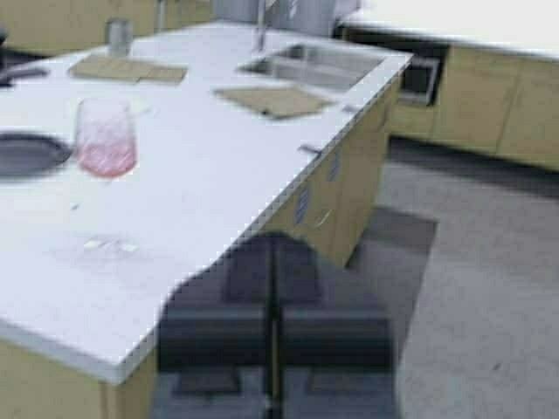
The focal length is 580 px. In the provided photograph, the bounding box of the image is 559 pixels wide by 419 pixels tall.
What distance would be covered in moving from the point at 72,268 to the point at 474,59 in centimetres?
328.5

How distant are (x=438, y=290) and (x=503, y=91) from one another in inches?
67.86

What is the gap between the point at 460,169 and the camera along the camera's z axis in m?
3.685

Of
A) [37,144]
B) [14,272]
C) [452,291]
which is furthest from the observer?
[452,291]

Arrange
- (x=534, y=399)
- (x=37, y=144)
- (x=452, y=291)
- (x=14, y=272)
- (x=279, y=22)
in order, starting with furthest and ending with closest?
1. (x=279, y=22)
2. (x=452, y=291)
3. (x=534, y=399)
4. (x=37, y=144)
5. (x=14, y=272)

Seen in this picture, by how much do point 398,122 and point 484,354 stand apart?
2.095 metres

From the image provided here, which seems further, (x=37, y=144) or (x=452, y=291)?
(x=452, y=291)

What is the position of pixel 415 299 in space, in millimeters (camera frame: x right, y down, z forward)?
(538, 301, 2331)

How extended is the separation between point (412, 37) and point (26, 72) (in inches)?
105.20

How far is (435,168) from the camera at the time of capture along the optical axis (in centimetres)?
363.5

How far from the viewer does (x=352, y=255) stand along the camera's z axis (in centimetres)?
258.2

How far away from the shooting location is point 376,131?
7.133ft

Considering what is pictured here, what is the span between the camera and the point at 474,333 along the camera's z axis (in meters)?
2.178

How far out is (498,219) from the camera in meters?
3.090

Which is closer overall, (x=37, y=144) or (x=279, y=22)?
(x=37, y=144)

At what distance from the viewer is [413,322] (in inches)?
86.41

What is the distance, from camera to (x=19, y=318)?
67.8cm

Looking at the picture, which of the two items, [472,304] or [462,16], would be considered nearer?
[472,304]

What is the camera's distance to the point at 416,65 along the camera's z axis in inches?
143.12

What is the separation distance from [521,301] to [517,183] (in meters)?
1.373

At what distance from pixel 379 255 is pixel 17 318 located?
207.4 cm

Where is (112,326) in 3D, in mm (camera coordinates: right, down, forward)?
(-200, 120, 682)

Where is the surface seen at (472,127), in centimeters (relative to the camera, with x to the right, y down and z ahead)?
(122.2, -62.6, 369.4)
